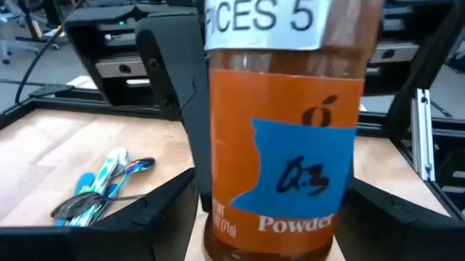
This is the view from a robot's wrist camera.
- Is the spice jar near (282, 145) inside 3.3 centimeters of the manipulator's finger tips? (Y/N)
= N
